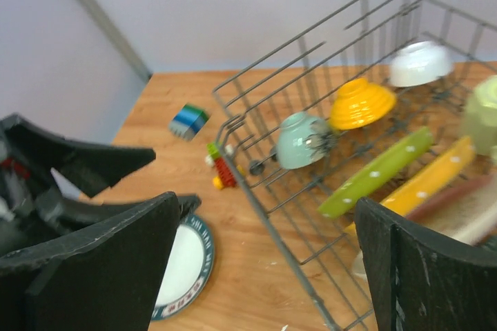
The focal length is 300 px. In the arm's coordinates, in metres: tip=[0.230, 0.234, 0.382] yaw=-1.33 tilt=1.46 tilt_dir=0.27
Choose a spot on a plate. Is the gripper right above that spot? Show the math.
Plate: pixel (189, 265)
Where the gripper would land: (335, 305)
Gap right in the image ≈ -0.254 m
Gap up in the image ≈ 0.073 m
Image right, in the arm's axes = (cos(yaw), sin(yaw)) = (cos(-1.33), sin(-1.33)) = (0.238, -0.971)
Image up, in the arm's axes = (-sin(yaw), cos(yaw)) = (0.971, 0.238)
Move = gap right × image right + gap up × image up = -0.254 × (0.238, -0.971) + 0.073 × (0.971, 0.238) = (0.010, 0.264) m
Target = tip + move = (0.230, 0.234) + (0.010, 0.264) = (0.240, 0.498) m
Distance to move = √(0.010² + 0.264²) = 0.264 m
Lined up (within 0.02 m)? 0.264 ≥ 0.02, so no
